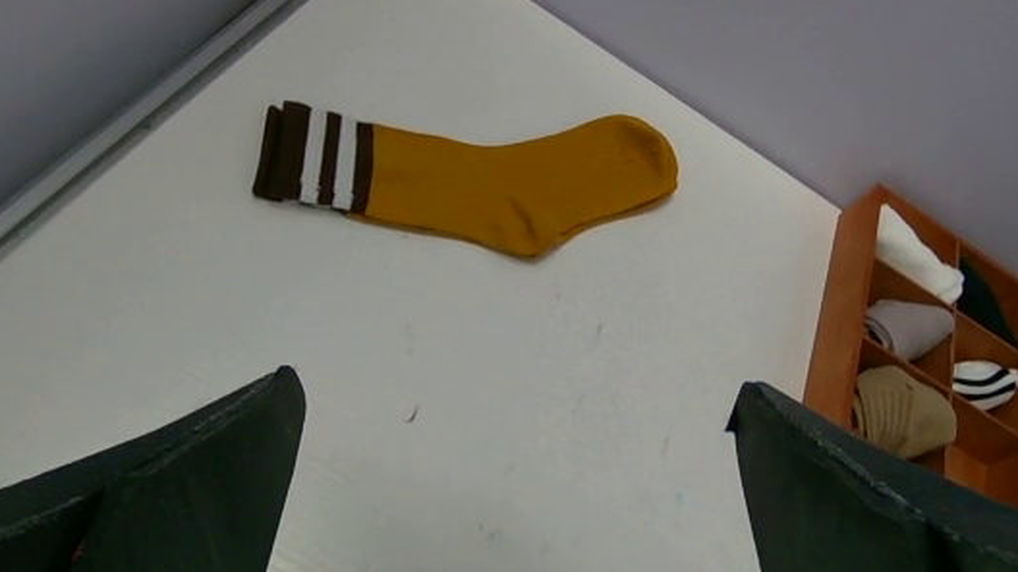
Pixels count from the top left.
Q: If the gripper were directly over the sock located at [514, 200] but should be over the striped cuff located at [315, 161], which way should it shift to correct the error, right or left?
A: left
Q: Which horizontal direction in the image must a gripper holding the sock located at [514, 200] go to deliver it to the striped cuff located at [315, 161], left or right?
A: left
